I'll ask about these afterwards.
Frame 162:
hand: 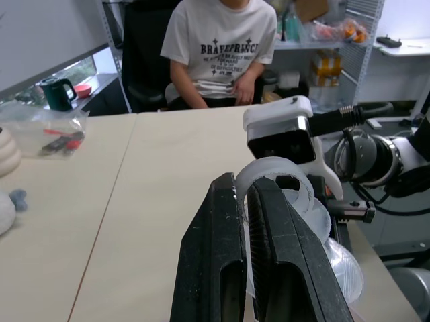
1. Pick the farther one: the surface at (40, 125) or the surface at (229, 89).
the surface at (229, 89)
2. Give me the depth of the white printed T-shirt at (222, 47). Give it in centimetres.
around 107.4 centimeters
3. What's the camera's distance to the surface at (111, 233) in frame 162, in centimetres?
around 38.0 centimeters
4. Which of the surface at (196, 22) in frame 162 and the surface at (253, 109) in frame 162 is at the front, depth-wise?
the surface at (253, 109) in frame 162
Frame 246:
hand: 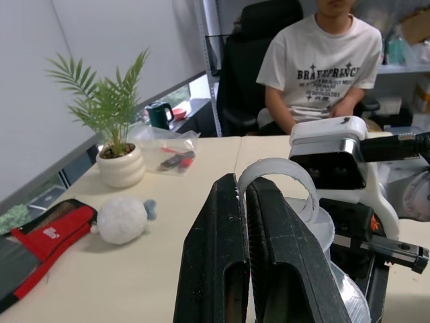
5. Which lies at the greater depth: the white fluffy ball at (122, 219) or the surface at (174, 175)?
the surface at (174, 175)
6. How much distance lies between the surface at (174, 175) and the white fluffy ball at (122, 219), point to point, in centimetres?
around 20.4 centimeters
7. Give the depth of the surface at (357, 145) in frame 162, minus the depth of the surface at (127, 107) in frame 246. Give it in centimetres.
-25.6 centimeters
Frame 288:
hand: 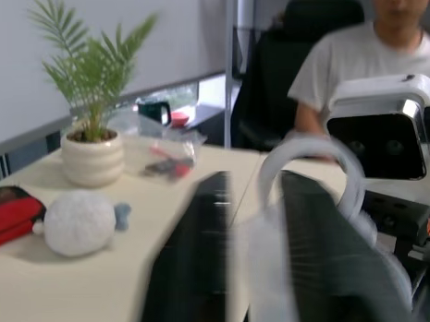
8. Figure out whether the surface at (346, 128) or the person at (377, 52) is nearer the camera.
the surface at (346, 128)
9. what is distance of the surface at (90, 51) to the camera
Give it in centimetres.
around 50.7 centimeters
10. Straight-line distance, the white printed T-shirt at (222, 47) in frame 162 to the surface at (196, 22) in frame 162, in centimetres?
around 13.4 centimeters
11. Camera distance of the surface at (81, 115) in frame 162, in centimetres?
around 61.1 centimeters
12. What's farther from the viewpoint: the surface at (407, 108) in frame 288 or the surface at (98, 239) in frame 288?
the surface at (98, 239) in frame 288
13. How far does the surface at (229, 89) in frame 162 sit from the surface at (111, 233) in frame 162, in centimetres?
around 90.2 centimeters
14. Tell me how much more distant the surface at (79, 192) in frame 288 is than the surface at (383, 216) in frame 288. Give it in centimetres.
around 24.7 centimeters
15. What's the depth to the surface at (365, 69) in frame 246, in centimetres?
around 106.7 centimeters
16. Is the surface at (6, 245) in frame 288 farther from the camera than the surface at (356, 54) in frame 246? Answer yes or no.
no
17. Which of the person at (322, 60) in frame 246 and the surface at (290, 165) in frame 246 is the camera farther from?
the person at (322, 60) in frame 246
